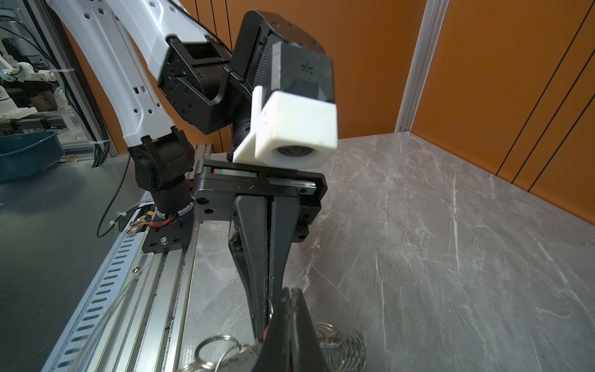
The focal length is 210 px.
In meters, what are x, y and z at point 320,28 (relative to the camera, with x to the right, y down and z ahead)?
(0.086, -0.400, 0.592)

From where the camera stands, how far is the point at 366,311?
0.864 feet

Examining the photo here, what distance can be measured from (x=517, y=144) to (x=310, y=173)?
63.9 centimetres

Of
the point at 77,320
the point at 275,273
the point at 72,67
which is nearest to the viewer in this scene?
the point at 275,273

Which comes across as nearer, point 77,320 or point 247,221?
point 247,221

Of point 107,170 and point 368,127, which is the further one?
point 368,127

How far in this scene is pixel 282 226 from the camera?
0.140 m

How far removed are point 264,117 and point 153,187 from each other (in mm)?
344

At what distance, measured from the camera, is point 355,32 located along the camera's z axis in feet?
2.039

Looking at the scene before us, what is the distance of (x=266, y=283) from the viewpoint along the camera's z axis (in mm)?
125

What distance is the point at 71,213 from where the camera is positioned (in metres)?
0.416

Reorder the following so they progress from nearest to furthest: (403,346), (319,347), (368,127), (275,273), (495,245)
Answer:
(319,347)
(275,273)
(403,346)
(495,245)
(368,127)

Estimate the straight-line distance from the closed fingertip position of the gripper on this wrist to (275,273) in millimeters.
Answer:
35

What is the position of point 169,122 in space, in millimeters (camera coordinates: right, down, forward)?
(-194, -84, 335)

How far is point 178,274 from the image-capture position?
0.313 metres

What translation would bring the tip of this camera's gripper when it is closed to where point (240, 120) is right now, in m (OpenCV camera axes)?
(-0.049, -0.106, 0.117)

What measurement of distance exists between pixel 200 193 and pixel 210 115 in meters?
0.098

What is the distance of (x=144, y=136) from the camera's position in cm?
30.9

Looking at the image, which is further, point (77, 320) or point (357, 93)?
point (357, 93)

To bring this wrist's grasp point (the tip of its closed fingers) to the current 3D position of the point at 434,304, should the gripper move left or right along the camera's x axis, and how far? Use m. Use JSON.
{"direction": "right", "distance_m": 0.188}

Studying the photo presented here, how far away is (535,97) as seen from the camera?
1.535ft

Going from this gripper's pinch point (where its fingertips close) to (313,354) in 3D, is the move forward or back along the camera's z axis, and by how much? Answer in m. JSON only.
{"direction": "back", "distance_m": 0.034}

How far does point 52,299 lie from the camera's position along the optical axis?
0.911 feet

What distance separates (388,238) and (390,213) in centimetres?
6.8

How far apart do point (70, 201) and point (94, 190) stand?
0.146 ft

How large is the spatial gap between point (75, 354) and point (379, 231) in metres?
0.430

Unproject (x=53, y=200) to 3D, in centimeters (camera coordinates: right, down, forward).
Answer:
(-50.7, 4.4, 44.7)
